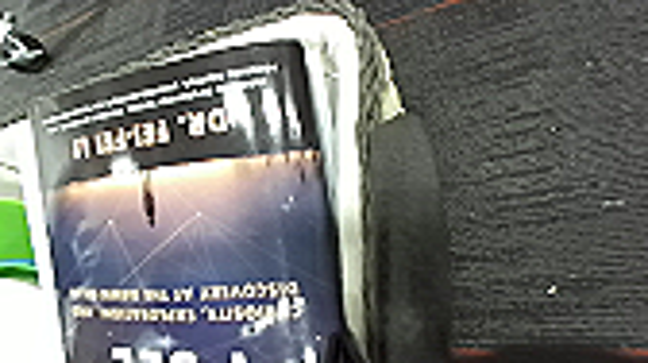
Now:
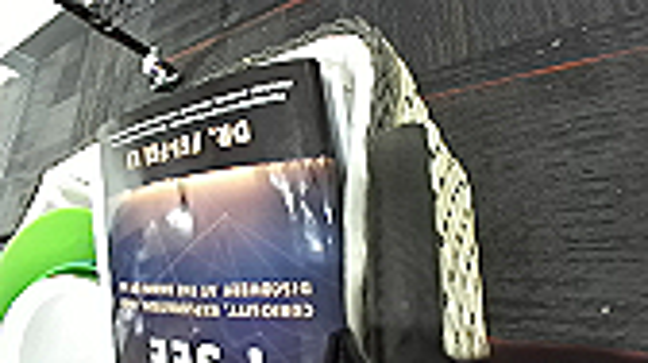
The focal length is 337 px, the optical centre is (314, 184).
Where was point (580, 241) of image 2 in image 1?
[511, 197]
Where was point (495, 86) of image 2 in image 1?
[399, 24]
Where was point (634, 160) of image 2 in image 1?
[564, 90]
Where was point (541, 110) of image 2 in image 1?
[452, 44]
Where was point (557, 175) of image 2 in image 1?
[475, 117]
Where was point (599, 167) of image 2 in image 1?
[524, 103]
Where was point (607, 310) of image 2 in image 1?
[555, 290]
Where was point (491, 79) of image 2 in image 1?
[394, 17]
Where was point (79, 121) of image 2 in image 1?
out of view
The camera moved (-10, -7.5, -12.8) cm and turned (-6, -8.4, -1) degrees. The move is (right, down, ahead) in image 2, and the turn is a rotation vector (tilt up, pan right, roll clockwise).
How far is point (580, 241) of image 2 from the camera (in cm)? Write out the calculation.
In image 1: (511, 197)
Lens distortion: small
Without the rotation = (511, 197) rotated by (6, 8.4, 1) degrees = (584, 165)
Parallax in y = 165 - 241 = -76 px
Pixels from centre = 165 - 184 = -19 px
Depth = (focal length × move down - pixels from centre × move ahead) / parallax = (337 × (-7.5) - (-19) × (-12.8)) / (-76) = (-2527.5 - 243.2) / (-76) = -2770.7 / (-76) = 36.5 cm
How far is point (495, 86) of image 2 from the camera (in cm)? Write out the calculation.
In image 1: (399, 24)
Lens distortion: small
Without the rotation = (399, 24) rotated by (6, 8.4, 1) degrees = (465, -30)
Parallax in y = -30 - 86 = -116 px
Pixels from centre = -30 - 184 = -214 px
Depth = (focal length × move down - pixels from centre × move ahead) / parallax = (337 × (-7.5) - (-214) × (-12.8)) / (-116) = (-2527.5 - 2739.2) / (-116) = -5266.7 / (-116) = 45.4 cm
